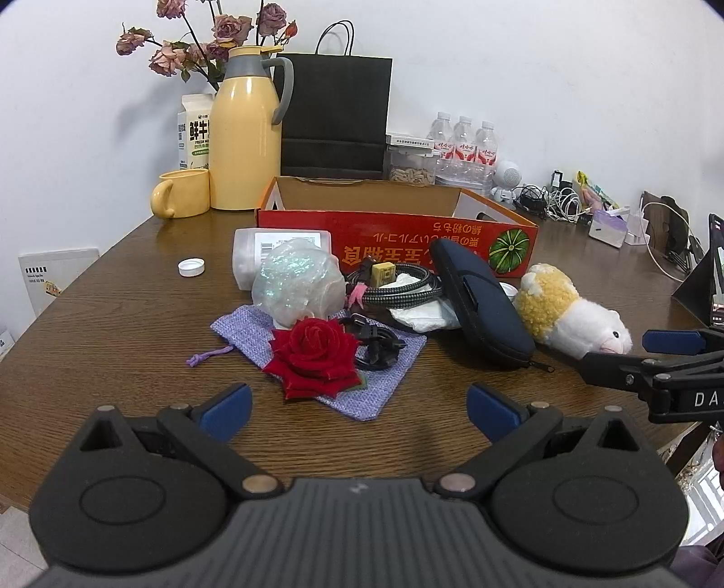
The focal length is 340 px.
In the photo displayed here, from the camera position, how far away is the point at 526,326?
266mm

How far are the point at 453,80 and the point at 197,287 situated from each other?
0.795 meters

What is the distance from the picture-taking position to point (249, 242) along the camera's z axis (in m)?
0.264

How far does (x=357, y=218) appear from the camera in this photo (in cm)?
32.6

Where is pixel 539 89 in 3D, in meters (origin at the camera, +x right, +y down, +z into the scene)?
(0.516, -0.611, 0.728)

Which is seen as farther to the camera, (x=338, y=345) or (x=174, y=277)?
(x=174, y=277)

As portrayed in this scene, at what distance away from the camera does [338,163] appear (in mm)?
687

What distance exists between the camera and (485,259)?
380 millimetres

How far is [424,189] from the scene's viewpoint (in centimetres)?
55.1

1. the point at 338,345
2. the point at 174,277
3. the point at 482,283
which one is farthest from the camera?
the point at 174,277

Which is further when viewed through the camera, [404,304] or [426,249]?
[426,249]

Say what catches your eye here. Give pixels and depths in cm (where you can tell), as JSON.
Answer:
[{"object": "lilac pouch", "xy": [253, 334], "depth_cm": 24.2}, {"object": "red rose", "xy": [314, 358], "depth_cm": 18.9}, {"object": "black cable", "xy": [375, 349]}, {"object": "tabletop", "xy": [135, 316], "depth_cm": 25.8}]

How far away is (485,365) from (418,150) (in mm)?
564

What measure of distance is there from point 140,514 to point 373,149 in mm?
741

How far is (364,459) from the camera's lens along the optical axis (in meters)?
0.167

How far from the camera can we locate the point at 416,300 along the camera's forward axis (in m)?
0.264

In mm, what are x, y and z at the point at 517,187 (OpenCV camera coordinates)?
(443, -322, 841)

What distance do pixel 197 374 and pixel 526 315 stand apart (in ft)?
0.862
